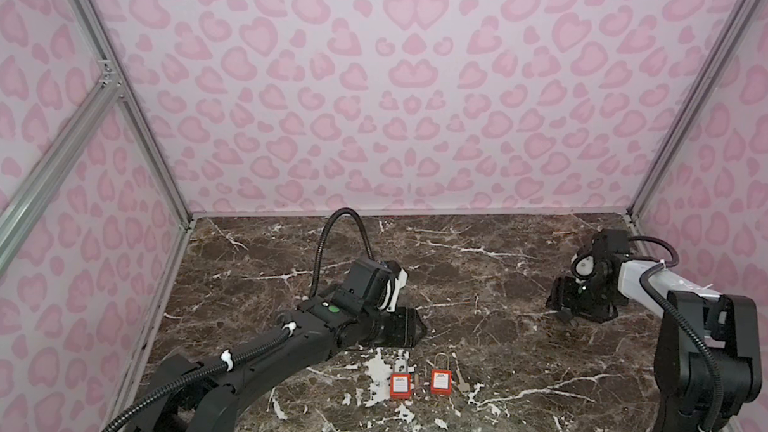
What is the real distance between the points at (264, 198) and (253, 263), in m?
0.193
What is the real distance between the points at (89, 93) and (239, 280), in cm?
47.2
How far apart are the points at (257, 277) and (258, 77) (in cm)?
44.0
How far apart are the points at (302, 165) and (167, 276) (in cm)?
42.9
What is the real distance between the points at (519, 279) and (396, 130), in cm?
44.5
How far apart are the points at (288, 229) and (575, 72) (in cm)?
74.8
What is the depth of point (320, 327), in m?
0.610
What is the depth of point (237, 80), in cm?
98.7
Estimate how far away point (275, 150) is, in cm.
111.9
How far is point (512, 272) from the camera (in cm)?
110.8
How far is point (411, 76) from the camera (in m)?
0.988
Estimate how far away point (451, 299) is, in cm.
106.1
